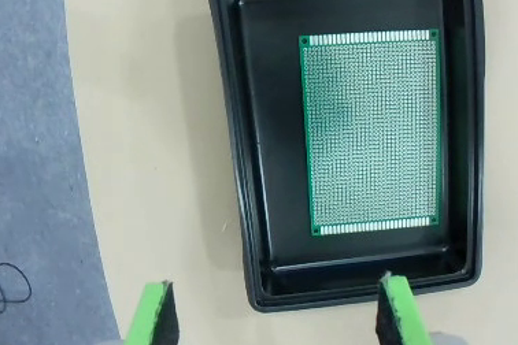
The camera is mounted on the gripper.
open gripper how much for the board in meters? 0.08 meters.
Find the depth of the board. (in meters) 0.28 meters.
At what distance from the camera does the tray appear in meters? 0.28 meters.
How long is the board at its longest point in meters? 0.12 meters.
